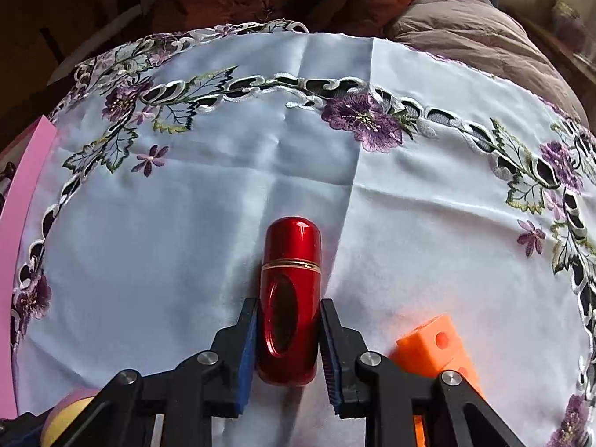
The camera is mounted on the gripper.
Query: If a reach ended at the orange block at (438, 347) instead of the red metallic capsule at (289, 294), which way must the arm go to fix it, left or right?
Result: left
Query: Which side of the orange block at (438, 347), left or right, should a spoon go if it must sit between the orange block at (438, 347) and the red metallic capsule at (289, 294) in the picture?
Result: left
